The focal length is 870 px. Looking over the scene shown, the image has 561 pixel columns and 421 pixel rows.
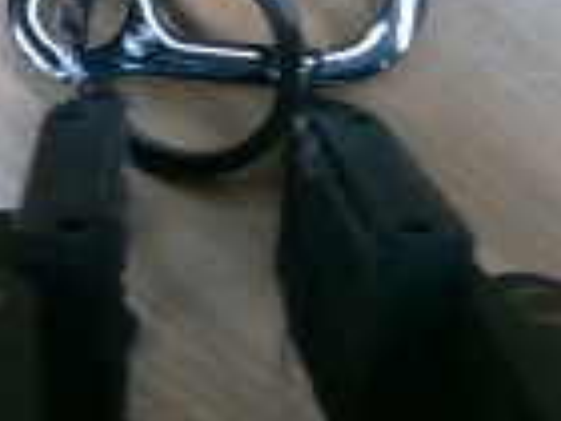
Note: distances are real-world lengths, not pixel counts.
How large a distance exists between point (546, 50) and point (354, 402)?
5.6 cm

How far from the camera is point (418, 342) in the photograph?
0.077 meters

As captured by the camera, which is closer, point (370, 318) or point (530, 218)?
point (370, 318)

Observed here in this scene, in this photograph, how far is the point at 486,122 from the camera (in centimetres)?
11.3

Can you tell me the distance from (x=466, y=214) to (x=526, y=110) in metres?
0.015

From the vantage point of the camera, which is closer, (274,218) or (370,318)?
(370,318)

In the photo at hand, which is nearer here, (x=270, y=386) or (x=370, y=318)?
(x=370, y=318)

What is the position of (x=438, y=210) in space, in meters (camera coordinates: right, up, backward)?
(0.013, 0.000, -0.078)

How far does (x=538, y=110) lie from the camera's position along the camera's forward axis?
0.372 feet

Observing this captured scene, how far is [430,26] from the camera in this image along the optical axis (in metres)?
0.110

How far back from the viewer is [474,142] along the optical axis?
0.113 meters

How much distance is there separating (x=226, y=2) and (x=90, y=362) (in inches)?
2.03

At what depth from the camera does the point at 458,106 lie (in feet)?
0.368

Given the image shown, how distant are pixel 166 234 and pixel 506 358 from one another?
0.176ft

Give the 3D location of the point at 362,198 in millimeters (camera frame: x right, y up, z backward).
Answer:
(7, 1, -79)

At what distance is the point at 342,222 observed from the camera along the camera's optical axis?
0.078 metres

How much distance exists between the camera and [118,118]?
9.5 centimetres
